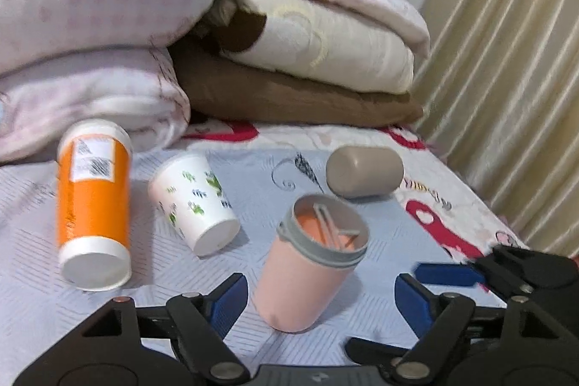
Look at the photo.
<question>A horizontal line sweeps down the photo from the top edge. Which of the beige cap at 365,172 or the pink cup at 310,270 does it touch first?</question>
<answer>the beige cap</answer>
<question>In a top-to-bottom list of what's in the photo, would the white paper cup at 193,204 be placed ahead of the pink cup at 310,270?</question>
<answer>yes</answer>
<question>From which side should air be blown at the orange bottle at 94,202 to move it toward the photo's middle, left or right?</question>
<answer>left</answer>
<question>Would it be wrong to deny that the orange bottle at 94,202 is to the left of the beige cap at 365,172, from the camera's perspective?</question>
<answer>yes</answer>
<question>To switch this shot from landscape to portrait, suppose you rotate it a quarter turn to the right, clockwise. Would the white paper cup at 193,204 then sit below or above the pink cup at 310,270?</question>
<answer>above</answer>
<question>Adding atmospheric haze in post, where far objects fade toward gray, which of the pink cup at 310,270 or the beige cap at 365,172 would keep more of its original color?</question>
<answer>the pink cup</answer>
